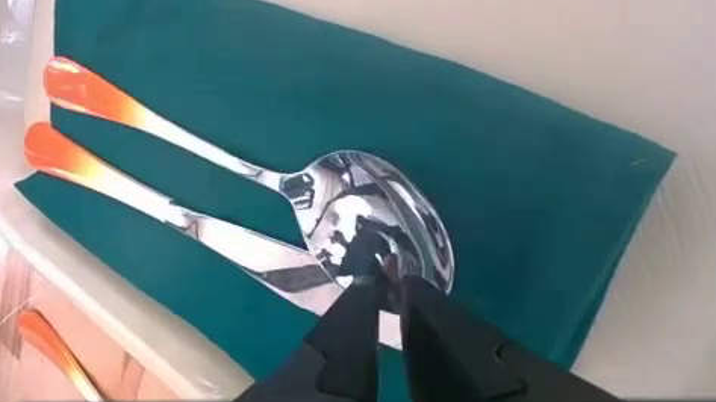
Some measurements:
The spoon @ (370, 224): offset from the fingertips, in the hand frame in cm? Tell me briefly.
About 0.1 centimetres left, 0.5 centimetres up and 3.7 centimetres forward.

